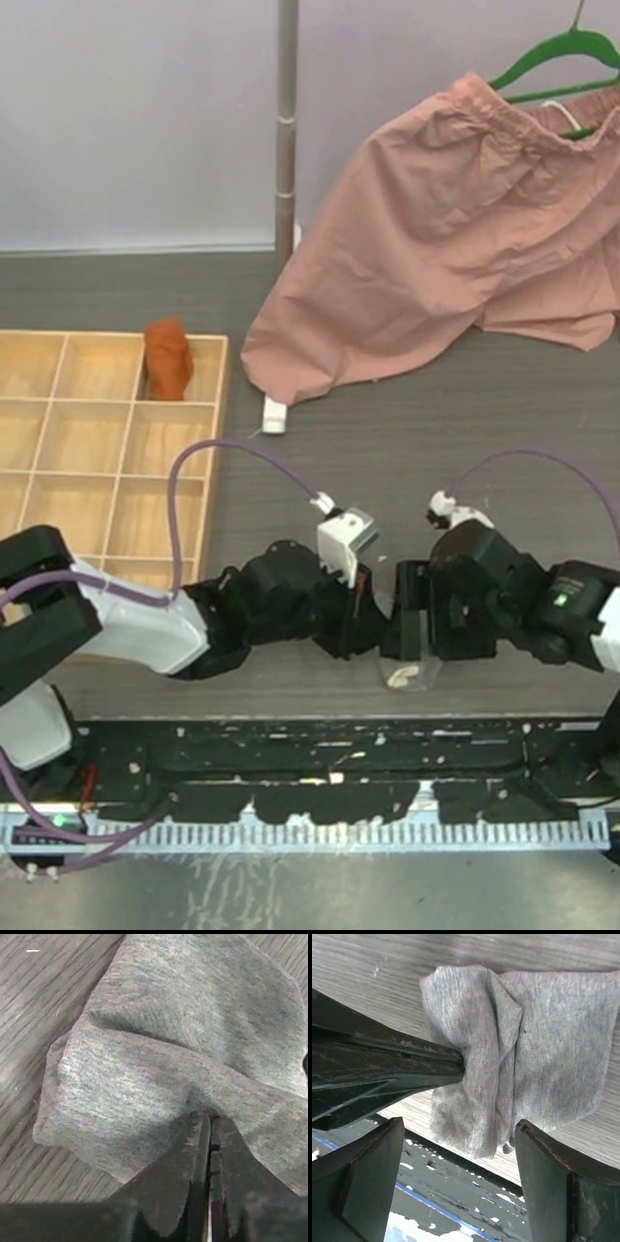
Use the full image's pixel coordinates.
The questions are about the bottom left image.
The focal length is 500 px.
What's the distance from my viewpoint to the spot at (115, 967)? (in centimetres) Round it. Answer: 16
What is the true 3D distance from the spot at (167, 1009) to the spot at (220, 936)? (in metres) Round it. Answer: 0.04
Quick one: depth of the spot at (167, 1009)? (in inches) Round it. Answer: 6
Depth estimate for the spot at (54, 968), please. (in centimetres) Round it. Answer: 16
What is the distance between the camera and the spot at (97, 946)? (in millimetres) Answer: 162
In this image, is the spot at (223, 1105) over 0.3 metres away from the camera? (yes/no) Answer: No.
